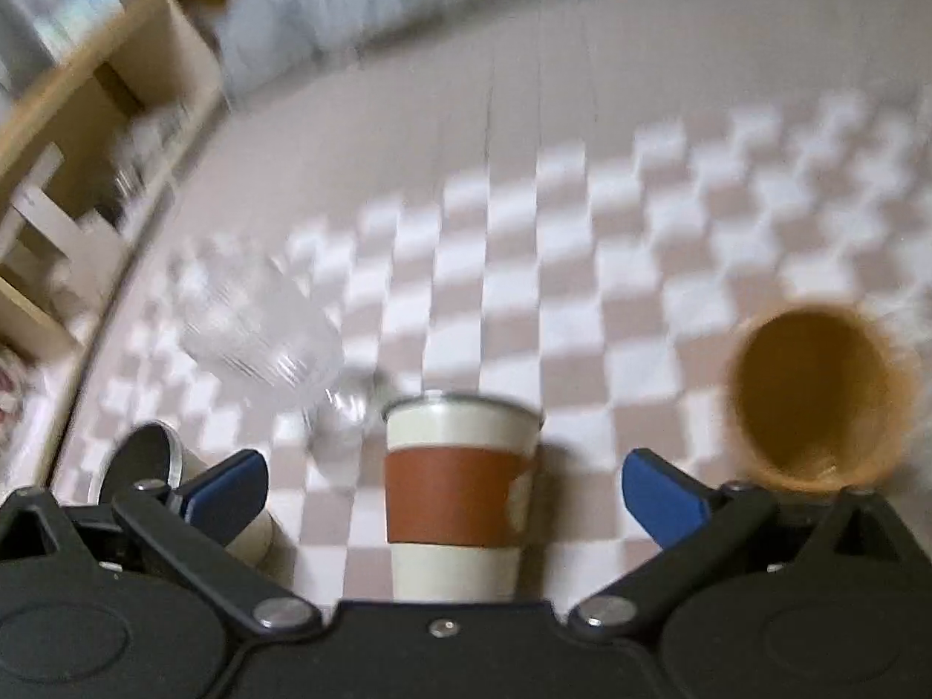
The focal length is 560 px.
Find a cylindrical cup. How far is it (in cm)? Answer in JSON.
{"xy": [460, 459], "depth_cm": 23.1}
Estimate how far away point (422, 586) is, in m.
0.225
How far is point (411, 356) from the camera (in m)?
0.376
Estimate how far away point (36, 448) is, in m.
0.563
